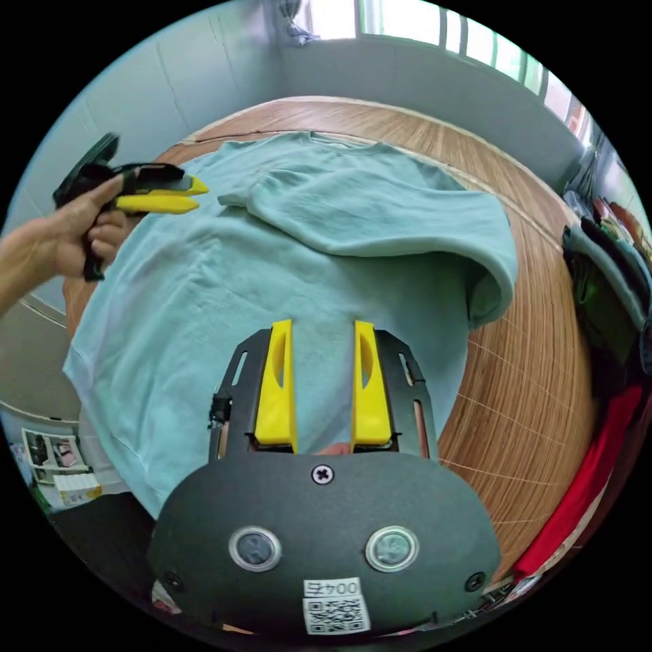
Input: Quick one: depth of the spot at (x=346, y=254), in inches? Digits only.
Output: 7.3
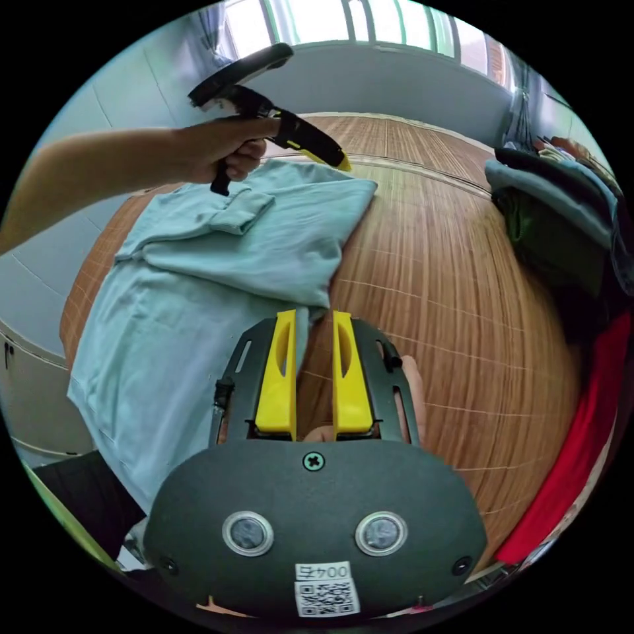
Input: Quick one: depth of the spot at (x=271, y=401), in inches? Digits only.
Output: 2.7
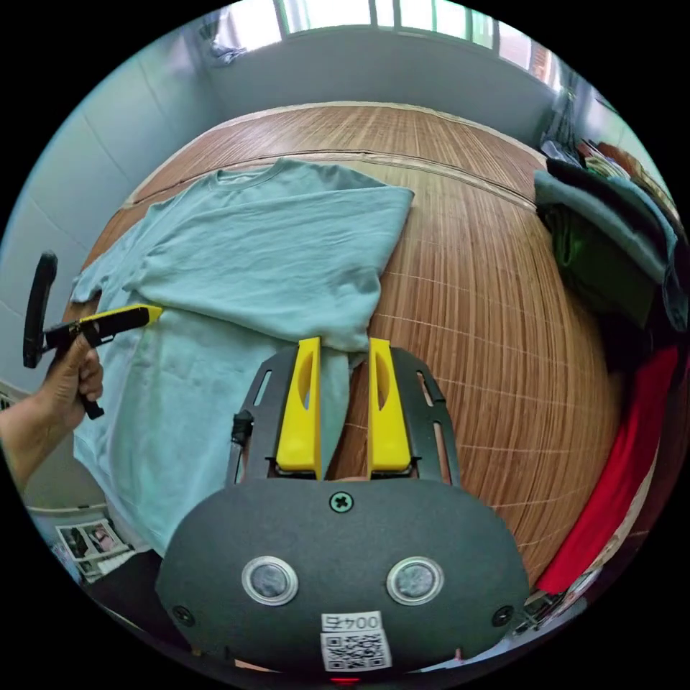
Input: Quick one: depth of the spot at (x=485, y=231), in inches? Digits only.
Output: 8.8
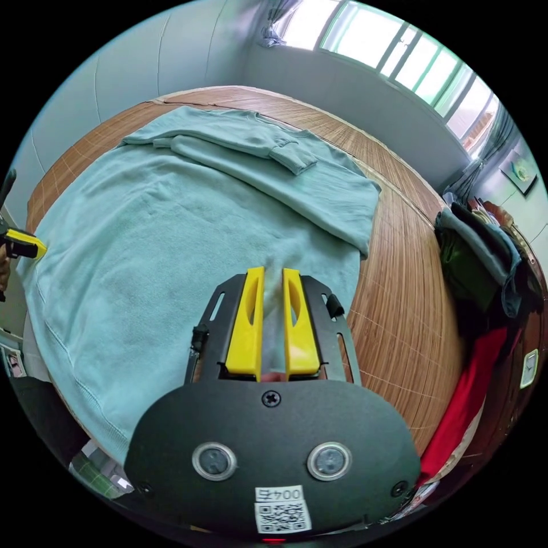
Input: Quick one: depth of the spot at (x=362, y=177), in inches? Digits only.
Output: 11.6
